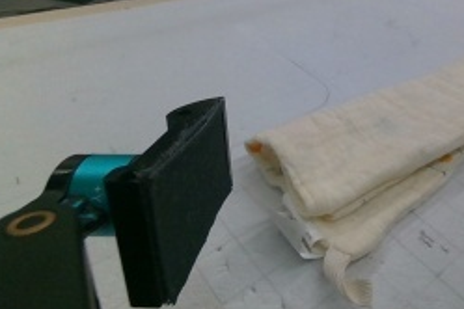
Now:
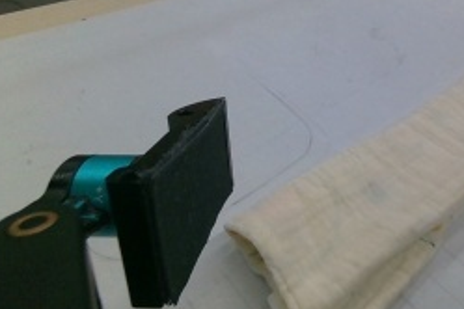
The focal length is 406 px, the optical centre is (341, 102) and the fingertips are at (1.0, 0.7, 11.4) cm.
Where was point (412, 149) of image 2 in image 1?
[423, 97]
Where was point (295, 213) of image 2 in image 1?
[311, 133]
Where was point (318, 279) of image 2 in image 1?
[331, 183]
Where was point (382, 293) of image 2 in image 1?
[394, 204]
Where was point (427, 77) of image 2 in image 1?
[440, 55]
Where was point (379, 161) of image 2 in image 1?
[391, 103]
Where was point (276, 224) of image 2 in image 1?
[293, 135]
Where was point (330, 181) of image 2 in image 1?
[345, 114]
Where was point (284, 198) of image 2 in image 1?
[301, 123]
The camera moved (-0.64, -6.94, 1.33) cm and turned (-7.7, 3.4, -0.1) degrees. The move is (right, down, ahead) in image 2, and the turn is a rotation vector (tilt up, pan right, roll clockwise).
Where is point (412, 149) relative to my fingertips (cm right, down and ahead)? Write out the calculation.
Same point in image 1: (423, 97)
Lens distortion: small
With the camera's turn undone = (423, 97) rotated by (7.7, -3.4, 0.1) degrees = (399, 42)
Disparity in y = 42 - 149 = -107 px
Pixels from centre = 42 - 102 = -60 px
Depth = (focal length · move down - pixels from centre · move ahead) / disparity = (406 · (-6.94) - (-60) · 1.33) / (-107) = (-2817.64 - (-79.8)) / (-107) = -2737.84 / (-107) = 25.6 cm
Right of the camera = (x - centre x) · depth / focal length = (412 - 341) · 25.6 / 406 = 4.5 cm
Down from the camera = (y - centre y) · depth / focal length = (149 - 102) · 25.6 / 406 = 3.0 cm
From the fingertips = (right, down, depth) - fingertips = (4.5, 3.0, 25.6) - (1.0, 0.7, 11.4) = (3.5, 2.3, 14.2) cm
Between the fingers? no
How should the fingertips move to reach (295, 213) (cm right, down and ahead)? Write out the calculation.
Same point in image 1: (311, 133)
Lens distortion: small
With the camera's turn undone = (311, 133) rotated by (7.7, -3.4, 0.1) degrees = (287, 78)
Disparity in y = 78 - 213 = -135 px
Pixels from centre = 78 - 102 = -24 px
Depth = (focal length · move down - pixels from centre · move ahead) / disparity = (406 · (-6.94) - (-24) · 1.33) / (-135) = (-2817.64 - (-31.92)) / (-135) = -2785.72 / (-135) = 20.6 cm
Right of the camera = (x - centre x) · depth / focal length = (295 - 341) · 20.6 / 406 = -2.3 cm
Down from the camera = (y - centre y) · depth / focal length = (213 - 102) · 20.6 / 406 = 5.6 cm
From the fingertips = (right, down, depth) - fingertips = (-2.3, 5.6, 20.6) - (1.0, 0.7, 11.4) = (-3.3, 4.9, 9.2) cm
Between the fingers? no
